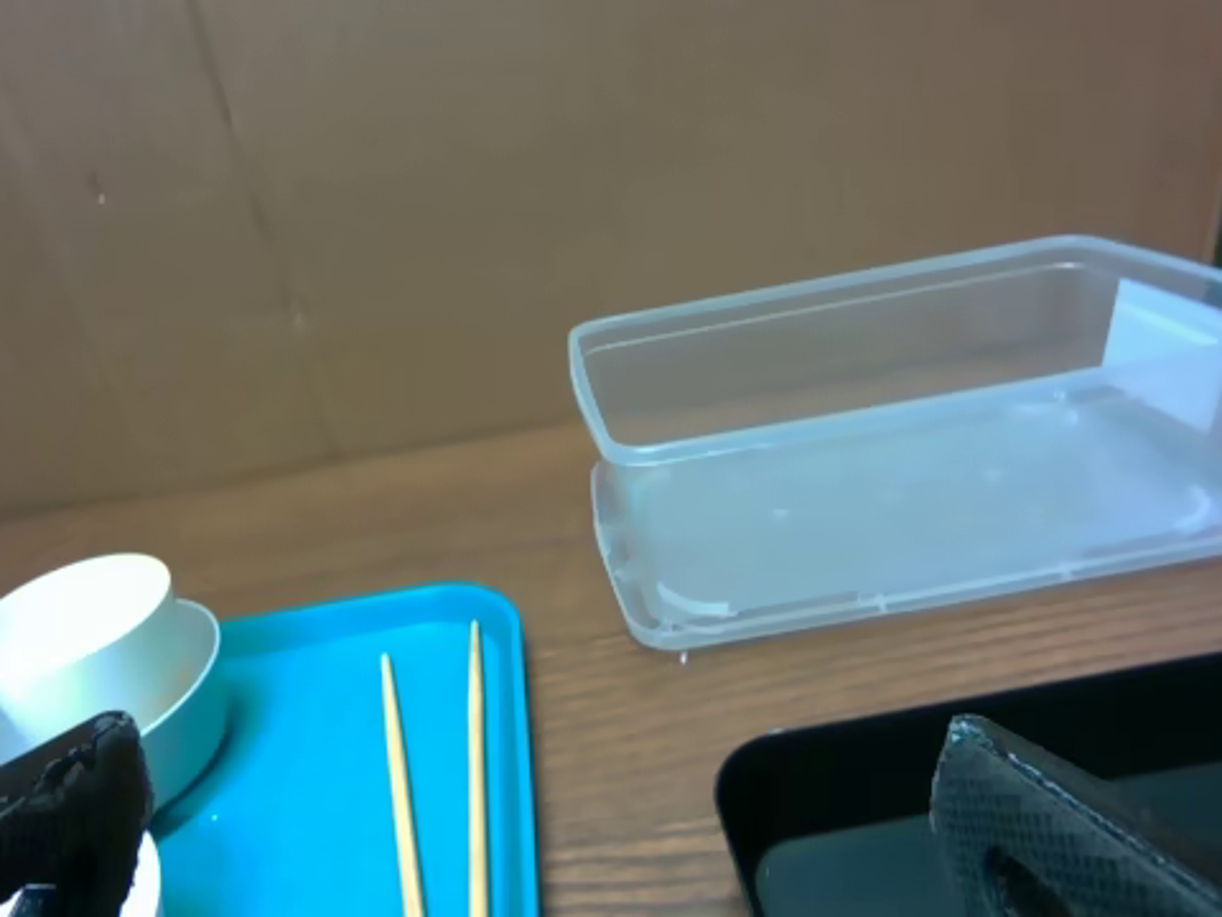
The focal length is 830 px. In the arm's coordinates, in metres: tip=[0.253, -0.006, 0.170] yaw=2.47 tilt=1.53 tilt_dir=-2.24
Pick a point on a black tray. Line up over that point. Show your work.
Black tray: pixel (1220, 729)
Going straight down, the gripper lands: below the picture
Offset right in the picture ≈ 0.203 m
Offset up in the picture ≈ 0.136 m
Picture right, in the arm's axes = (cos(yaw), sin(yaw)) = (cos(2.47), sin(2.47)) = (-0.783, 0.622)
Picture up, in the arm's axes = (-sin(yaw), cos(yaw)) = (-0.622, -0.783)
Move = offset right × picture right + offset up × picture up = 0.203 × (-0.783, 0.622) + 0.136 × (-0.622, -0.783) = (-0.244, 0.020) m
Target = tip + move = (0.253, -0.006) + (-0.244, 0.020) = (0.009, 0.014) m
Length of the move = √((-0.244)² + 0.020²) = 0.245 m
Already lined up (within 0.02 m)? 0.245 ≥ 0.02, so no
